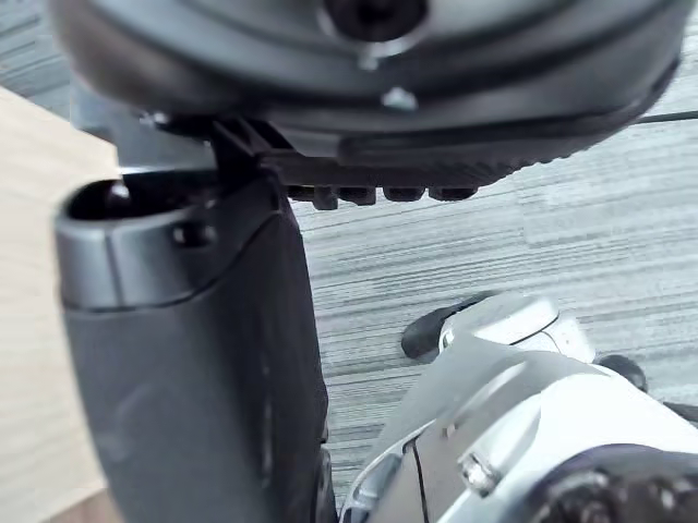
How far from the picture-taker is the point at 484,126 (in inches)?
2.03

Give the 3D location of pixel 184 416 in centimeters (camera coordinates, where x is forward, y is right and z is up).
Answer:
(4.4, -2.3, -2.0)

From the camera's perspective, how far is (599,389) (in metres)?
0.094

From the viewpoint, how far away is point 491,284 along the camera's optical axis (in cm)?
57.3

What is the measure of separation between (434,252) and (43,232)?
1.820 ft

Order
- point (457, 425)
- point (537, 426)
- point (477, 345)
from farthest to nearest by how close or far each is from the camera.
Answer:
point (477, 345) → point (457, 425) → point (537, 426)

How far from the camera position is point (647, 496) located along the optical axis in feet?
0.212

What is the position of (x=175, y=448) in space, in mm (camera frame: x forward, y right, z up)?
(45, -25, -25)

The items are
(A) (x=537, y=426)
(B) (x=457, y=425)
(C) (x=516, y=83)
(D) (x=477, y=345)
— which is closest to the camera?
(C) (x=516, y=83)

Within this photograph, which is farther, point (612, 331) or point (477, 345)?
point (612, 331)

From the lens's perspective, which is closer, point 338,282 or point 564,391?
point 564,391

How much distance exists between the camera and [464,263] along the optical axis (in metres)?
0.589

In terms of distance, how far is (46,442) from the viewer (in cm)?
32.3

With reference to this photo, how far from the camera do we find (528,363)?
11.4 cm

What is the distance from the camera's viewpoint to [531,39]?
4.1 cm

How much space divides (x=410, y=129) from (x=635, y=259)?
64.7cm

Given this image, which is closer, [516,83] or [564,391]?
[516,83]

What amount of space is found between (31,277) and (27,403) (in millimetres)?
129

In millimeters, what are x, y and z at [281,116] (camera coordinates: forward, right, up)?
(49, -11, 23)

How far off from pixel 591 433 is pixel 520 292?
0.520 meters

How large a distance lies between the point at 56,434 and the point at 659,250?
2.772 ft

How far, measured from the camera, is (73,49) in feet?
0.129

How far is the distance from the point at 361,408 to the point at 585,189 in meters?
0.550
